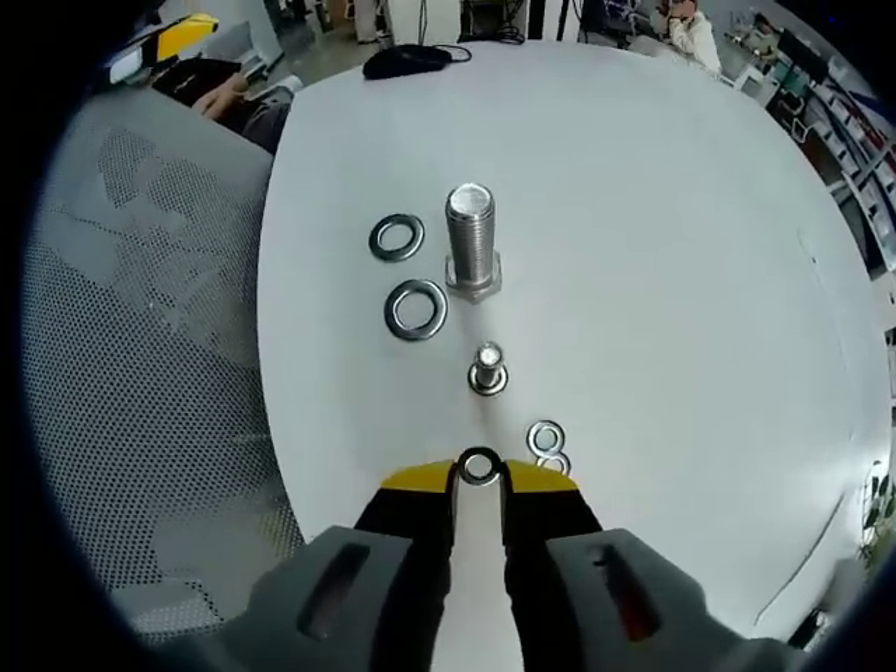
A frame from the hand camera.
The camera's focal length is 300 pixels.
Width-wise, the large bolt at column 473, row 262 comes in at 0.02 m.
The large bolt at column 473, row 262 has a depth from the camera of 0.14 m.
